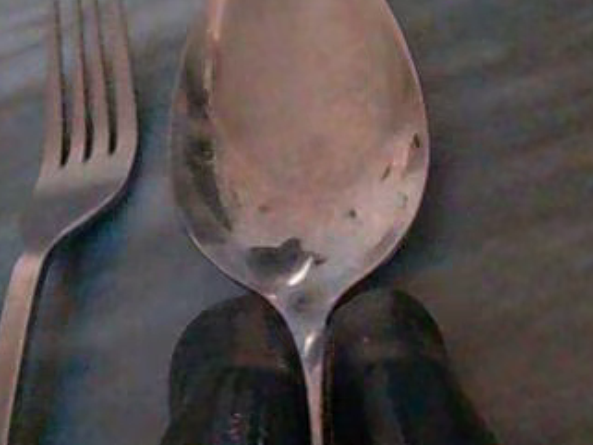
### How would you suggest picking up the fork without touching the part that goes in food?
Grip it by the handle.

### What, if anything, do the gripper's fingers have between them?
The neck of a metal spoon.

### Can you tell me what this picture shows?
A shiny metal spoon sits with its neck between two dark gripper fingers, with a metal fork to its left, over a dark grayish surface.

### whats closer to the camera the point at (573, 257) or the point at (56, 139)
The point at (573, 257).

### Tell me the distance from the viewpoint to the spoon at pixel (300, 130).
5.0 inches.

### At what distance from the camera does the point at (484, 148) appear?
4.6 inches.

